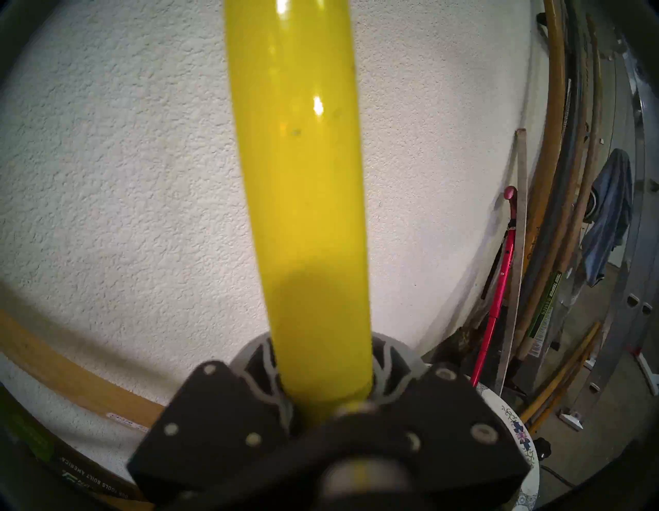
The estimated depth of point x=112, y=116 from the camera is 124mm.
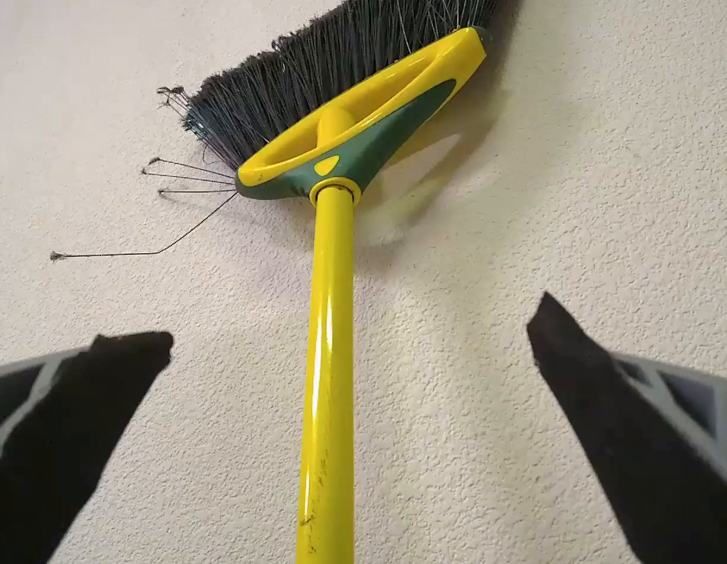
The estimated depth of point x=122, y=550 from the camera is 398mm.
